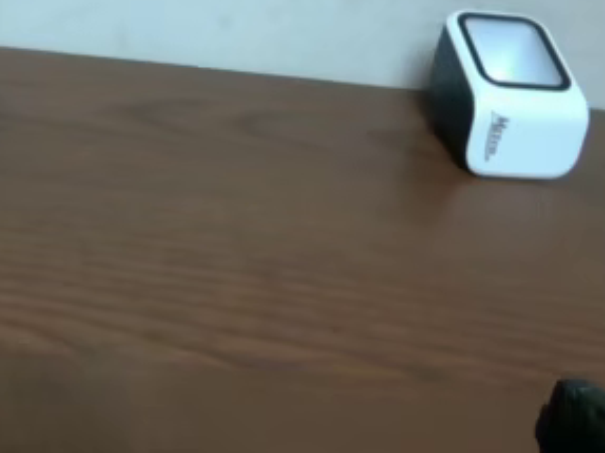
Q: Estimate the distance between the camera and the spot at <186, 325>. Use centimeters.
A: 34.4 cm
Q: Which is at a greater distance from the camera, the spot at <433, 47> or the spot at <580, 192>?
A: the spot at <433, 47>
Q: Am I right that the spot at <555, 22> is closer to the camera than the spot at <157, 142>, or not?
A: no
